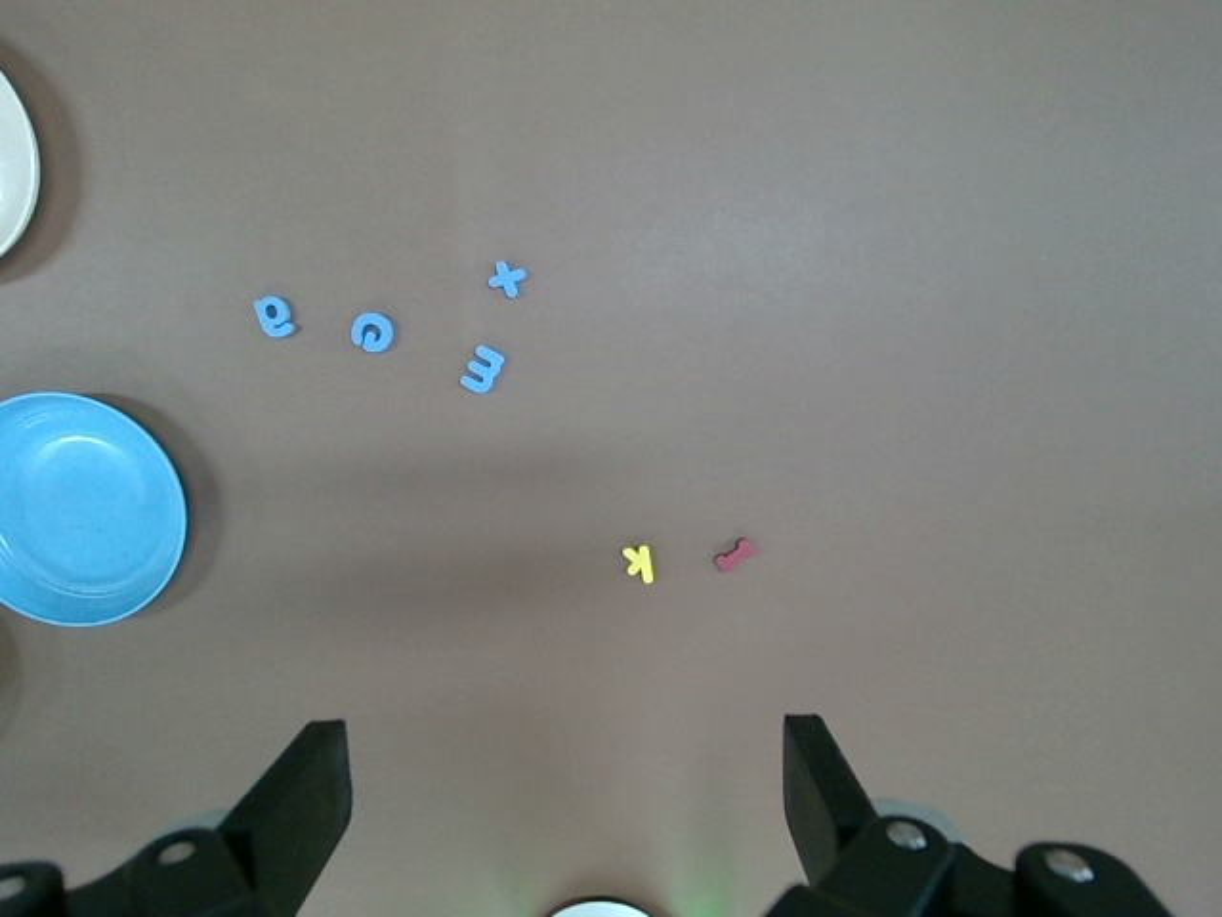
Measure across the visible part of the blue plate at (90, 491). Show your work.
Physical span ≈ 19.3 cm
Opposite edges: (93, 400), (93, 625)
Span in pixels = 625 - 400 = 225 px
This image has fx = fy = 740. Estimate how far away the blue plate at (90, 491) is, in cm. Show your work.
Distance = focal length · physical span / span in pixels = 740 · 19.3 / 225 = 63.5 cm
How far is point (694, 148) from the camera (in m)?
0.581
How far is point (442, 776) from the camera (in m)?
0.675
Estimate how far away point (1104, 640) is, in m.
0.652
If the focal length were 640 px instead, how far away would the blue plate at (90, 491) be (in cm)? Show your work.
Distance = focal length · physical span / span in pixels = 640 · 19.3 / 225 = 54.9 cm
